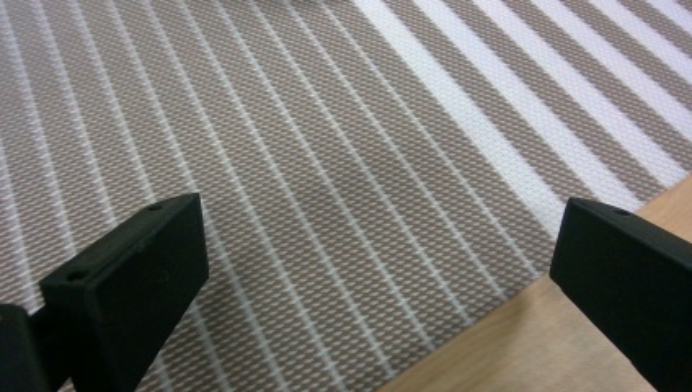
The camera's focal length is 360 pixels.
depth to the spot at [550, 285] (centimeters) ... 10.3
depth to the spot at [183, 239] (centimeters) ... 7.6
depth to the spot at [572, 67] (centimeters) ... 13.8
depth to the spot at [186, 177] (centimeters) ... 11.5
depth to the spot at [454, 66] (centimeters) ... 13.7
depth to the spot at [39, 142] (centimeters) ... 11.8
